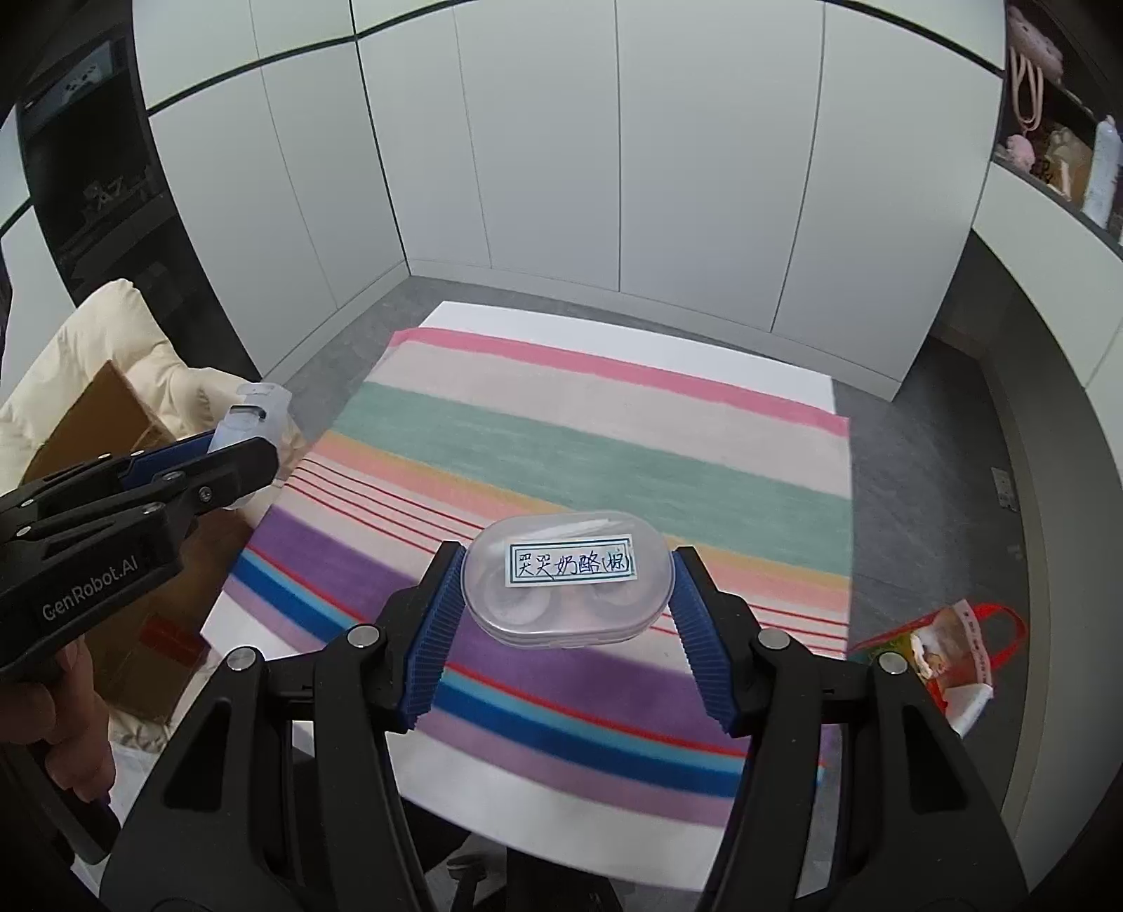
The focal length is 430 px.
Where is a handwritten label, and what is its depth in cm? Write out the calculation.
Pixel: (570, 562)
Opposite edges: (506, 566), (633, 557)
Apparent size = sqrt((633 - 506)^2 + (566 - 557)^2) = 127 px
True size: about 3.4 cm
Distance = focal length * true size / apparent size = 430 * 3.4 / 127 = 11.5 cm
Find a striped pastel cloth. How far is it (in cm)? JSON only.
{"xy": [570, 755], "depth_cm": 24.2}
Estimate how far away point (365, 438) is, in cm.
43.6
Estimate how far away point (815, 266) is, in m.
0.898
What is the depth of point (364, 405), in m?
0.470
